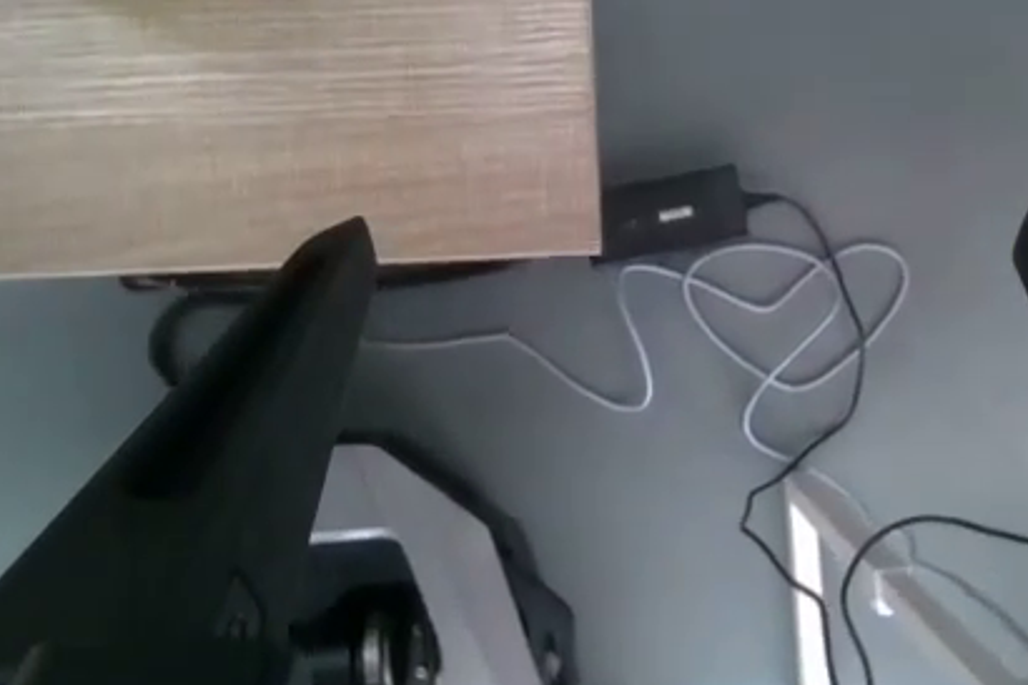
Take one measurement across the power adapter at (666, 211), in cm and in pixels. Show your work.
Physical size ≈ 8.9 cm
Edges: (660, 179), (673, 248)
Size in the image = sqrt((673 - 660)^2 + (248 - 179)^2) = 70 px
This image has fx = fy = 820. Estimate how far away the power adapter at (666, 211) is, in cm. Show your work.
Distance = focal length * physical size / size in the image = 820 * 8.9 / 70 = 104.3 cm
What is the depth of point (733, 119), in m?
1.086
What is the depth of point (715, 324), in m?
1.082
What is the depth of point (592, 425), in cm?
107.5
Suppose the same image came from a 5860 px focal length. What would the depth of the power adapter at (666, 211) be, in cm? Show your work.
Distance = focal length * physical size / size in the image = 5860 * 8.9 / 70 = 745.1 cm
